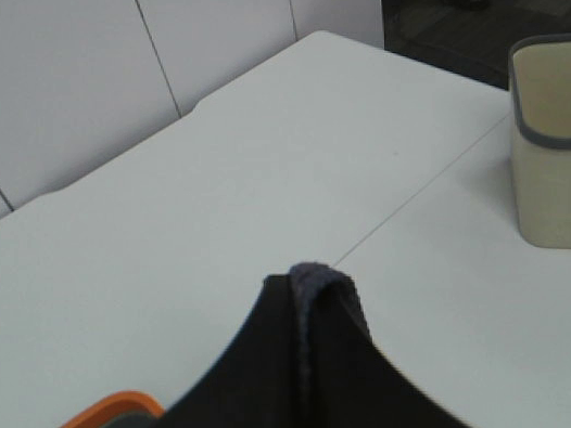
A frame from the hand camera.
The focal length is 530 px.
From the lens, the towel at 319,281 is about 0.111 m away.
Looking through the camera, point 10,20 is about 0.919 m away.
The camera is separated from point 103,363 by 0.801 m.
